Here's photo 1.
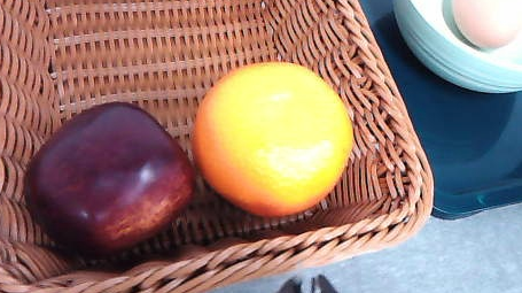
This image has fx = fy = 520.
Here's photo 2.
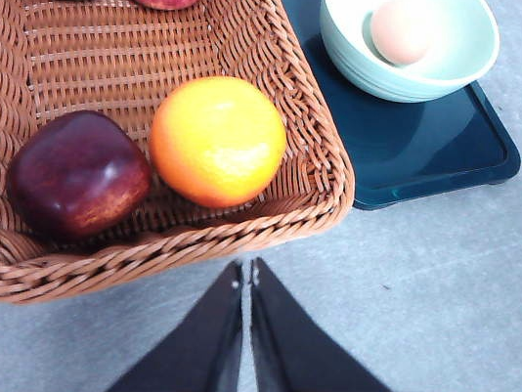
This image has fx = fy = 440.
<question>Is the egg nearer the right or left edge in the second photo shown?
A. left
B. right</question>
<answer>B</answer>
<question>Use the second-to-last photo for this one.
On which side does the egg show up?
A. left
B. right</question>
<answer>B</answer>
